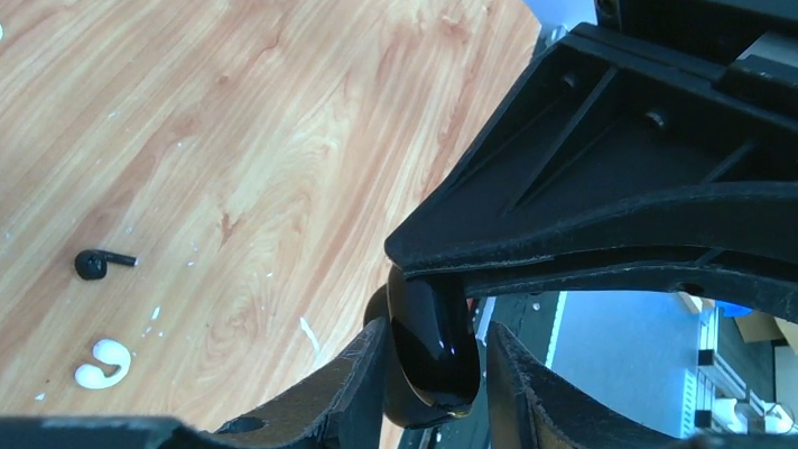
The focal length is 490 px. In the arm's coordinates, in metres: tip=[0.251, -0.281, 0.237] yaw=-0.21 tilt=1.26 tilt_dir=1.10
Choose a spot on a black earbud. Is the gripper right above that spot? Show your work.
Black earbud: at (91, 262)
Spot straight below the gripper: (436, 329)
Offset right in the image ≈ -0.082 m
Offset up in the image ≈ 0.056 m
Image right, in the arm's axes = (cos(yaw), sin(yaw)) = (cos(-0.21), sin(-0.21)) = (0.978, -0.208)
Image up, in the arm's axes = (-sin(yaw), cos(yaw)) = (0.208, 0.978)
Move = offset right · image right + offset up · image up = -0.082 · (0.978, -0.208) + 0.056 · (0.208, 0.978) = (-0.069, 0.072) m
Target = tip + move = (0.251, -0.281) + (-0.069, 0.072) = (0.182, -0.209) m
Distance to move = √((-0.069)² + 0.072²) = 0.100 m
Lined up (within 0.02 m)? 0.100 ≥ 0.02, so no
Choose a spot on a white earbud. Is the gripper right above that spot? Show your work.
White earbud: at (110, 351)
Spot straight below the gripper: (436, 329)
Offset right in the image ≈ -0.065 m
Offset up in the image ≈ 0.006 m (measured parallel to the ground, though from here the point appears below the landing spot)
Image right, in the arm's axes = (cos(yaw), sin(yaw)) = (cos(-0.21), sin(-0.21)) = (0.978, -0.208)
Image up, in the arm's axes = (-sin(yaw), cos(yaw)) = (0.208, 0.978)
Move = offset right · image right + offset up · image up = -0.065 · (0.978, -0.208) + 0.006 · (0.208, 0.978) = (-0.062, 0.019) m
Target = tip + move = (0.251, -0.281) + (-0.062, 0.019) = (0.189, -0.262) m
Distance to move = √((-0.062)² + 0.019²) = 0.065 m
Lined up (within 0.02 m)? 0.065 ≥ 0.02, so no
